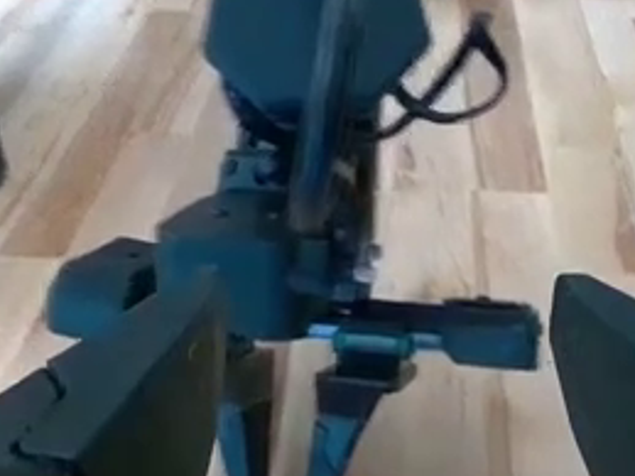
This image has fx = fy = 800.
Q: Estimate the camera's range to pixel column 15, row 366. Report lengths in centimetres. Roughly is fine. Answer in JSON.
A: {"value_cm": 38}
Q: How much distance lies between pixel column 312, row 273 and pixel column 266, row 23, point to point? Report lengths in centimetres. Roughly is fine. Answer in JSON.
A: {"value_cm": 7}
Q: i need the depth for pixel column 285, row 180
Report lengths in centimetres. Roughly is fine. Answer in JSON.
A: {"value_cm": 28}
